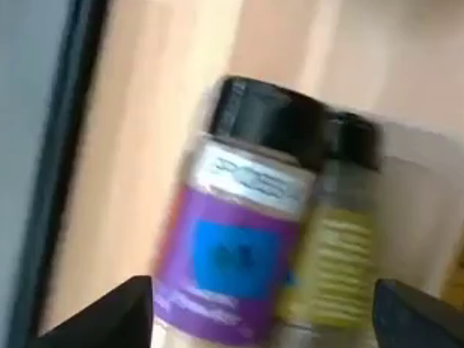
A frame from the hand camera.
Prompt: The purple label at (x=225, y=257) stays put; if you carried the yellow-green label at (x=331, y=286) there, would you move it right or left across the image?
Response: left

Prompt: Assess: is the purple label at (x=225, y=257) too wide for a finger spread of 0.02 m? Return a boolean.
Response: True

